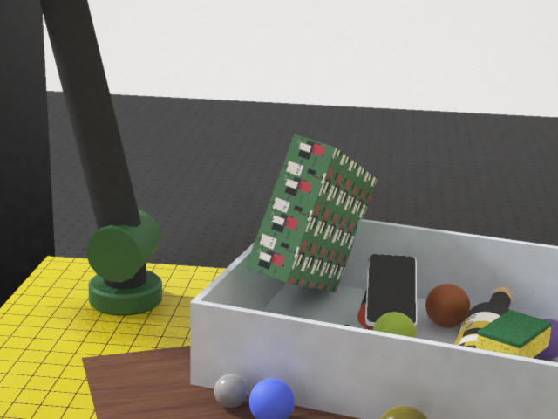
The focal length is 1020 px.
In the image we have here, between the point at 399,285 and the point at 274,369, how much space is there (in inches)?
10.73

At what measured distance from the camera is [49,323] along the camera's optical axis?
153.0cm

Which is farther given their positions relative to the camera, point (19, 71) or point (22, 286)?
point (19, 71)

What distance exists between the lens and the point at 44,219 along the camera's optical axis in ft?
8.306

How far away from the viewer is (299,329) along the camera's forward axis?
4.212 ft

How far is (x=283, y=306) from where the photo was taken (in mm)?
1599

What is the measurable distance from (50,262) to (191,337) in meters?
0.504

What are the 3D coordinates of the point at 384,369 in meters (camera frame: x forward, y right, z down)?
(1.260, 0.131, 0.198)

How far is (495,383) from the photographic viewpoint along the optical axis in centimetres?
121.6

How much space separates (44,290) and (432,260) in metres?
0.622

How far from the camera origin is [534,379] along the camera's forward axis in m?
1.198

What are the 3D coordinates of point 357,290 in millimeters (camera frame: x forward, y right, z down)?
(1667, 127, 132)

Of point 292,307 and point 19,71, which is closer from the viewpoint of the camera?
point 292,307

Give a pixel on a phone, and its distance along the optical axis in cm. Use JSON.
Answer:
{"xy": [391, 286], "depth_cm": 149.0}

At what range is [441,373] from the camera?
4.055ft

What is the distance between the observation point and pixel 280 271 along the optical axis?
1389mm

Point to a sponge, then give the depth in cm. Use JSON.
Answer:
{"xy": [515, 334], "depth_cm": 127.5}

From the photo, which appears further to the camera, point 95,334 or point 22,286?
point 22,286

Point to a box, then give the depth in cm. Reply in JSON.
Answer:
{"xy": [312, 216], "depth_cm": 139.4}

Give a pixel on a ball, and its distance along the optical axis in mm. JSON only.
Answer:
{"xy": [230, 390], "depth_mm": 1287}

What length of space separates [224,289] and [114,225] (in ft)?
0.750
